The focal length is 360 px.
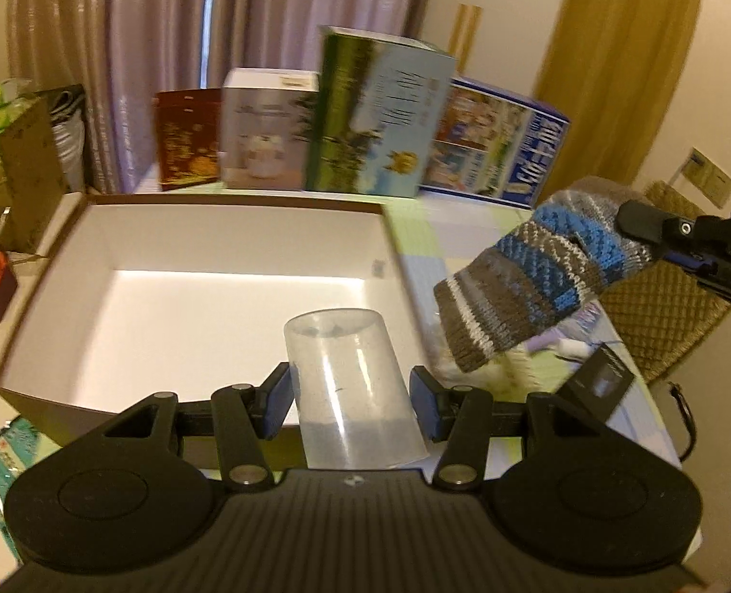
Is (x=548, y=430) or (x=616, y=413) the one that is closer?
(x=548, y=430)

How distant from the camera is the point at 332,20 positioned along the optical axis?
1.020 m

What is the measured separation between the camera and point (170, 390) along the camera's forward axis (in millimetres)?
308

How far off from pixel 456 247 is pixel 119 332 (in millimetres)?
496

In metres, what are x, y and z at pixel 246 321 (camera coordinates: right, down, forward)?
(-0.132, 0.028, 0.383)

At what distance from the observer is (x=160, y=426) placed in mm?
73

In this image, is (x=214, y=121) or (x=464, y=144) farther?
(x=464, y=144)

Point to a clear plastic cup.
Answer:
(351,389)

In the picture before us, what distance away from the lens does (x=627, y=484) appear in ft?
0.157

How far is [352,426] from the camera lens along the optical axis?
0.126m

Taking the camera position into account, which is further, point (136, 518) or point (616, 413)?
point (616, 413)

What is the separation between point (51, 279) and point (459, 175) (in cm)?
66.3

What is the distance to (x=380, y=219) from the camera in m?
0.384

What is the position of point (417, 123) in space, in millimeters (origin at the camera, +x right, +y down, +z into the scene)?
(85, -276, 521)

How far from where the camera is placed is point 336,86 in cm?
45.1

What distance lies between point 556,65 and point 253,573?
33.71 inches

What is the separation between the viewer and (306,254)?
41.8cm

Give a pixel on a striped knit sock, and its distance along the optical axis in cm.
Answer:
(545, 274), 21.1 cm

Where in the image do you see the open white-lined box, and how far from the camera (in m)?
[219, 250], 0.391 m

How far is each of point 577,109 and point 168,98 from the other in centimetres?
83.5
